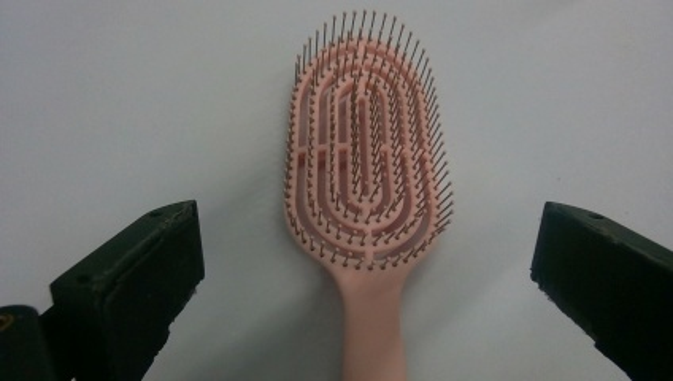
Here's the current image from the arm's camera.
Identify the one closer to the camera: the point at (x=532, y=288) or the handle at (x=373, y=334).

handle at (x=373, y=334)

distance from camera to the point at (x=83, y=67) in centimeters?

19.3

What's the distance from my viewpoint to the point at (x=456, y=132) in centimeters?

18.4

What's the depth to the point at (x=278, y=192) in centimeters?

16.8

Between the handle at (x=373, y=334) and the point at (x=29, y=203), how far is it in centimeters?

17.1

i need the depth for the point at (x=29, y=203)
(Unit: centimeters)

16.3

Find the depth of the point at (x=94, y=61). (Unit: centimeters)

19.5

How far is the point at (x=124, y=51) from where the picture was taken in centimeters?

19.8

